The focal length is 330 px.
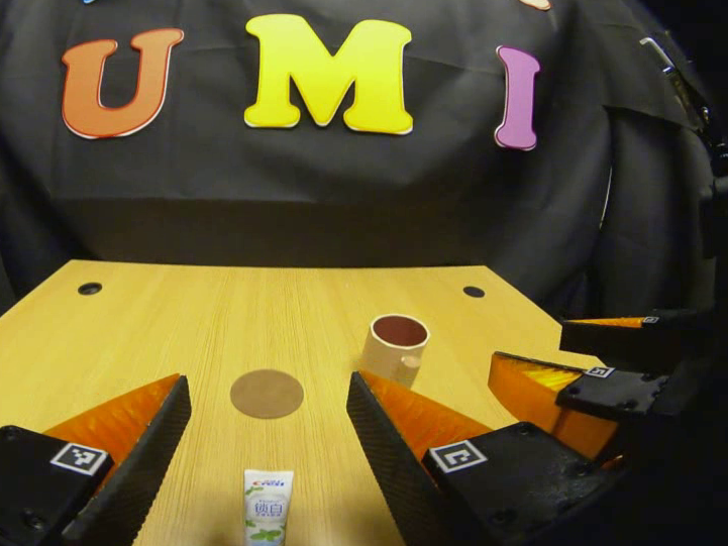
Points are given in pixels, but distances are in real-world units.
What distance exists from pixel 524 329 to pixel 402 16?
72.2 cm

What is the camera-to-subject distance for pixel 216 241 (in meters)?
0.55

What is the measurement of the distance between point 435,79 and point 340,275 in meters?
0.50

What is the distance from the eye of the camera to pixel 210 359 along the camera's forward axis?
1.107 feet

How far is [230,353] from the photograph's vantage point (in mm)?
357

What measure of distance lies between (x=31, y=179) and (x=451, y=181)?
0.92 m

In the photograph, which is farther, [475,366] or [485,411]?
[475,366]

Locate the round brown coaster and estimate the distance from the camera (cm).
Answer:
(267,394), 31.3 cm

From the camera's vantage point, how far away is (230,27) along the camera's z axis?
0.39 metres

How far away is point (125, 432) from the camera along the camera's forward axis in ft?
0.23

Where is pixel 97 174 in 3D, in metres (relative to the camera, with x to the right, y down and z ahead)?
(-0.493, -0.210, 0.419)

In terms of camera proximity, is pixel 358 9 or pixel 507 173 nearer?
pixel 358 9

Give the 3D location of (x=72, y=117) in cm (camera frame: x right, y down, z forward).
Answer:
(-55.0, -34.8, 35.4)

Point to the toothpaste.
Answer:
[267,509]

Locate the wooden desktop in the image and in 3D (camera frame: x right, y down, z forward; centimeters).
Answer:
(156, 332), at (-26.6, 9.8, 35.0)

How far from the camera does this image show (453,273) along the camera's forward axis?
2.307 feet

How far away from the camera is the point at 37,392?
0.19 metres

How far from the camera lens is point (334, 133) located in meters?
0.53

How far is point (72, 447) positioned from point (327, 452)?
0.842ft

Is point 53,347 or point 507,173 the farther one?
point 507,173
